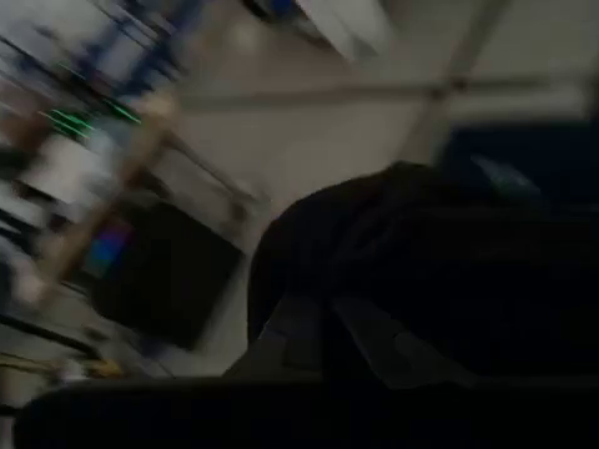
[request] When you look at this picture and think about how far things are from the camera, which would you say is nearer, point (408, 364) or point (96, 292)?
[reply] Point (408, 364)
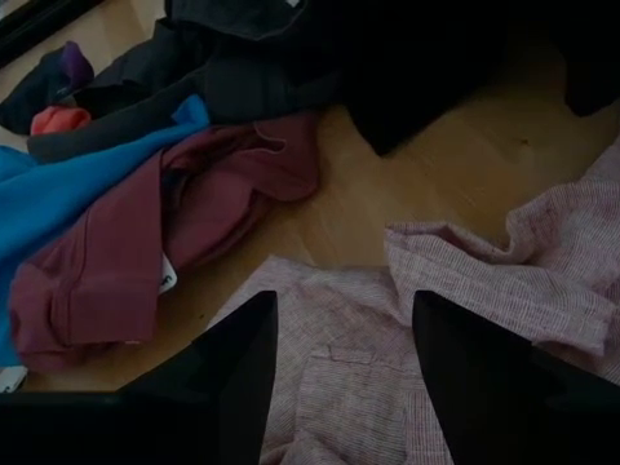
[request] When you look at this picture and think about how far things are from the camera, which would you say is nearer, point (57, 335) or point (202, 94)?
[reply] Point (57, 335)
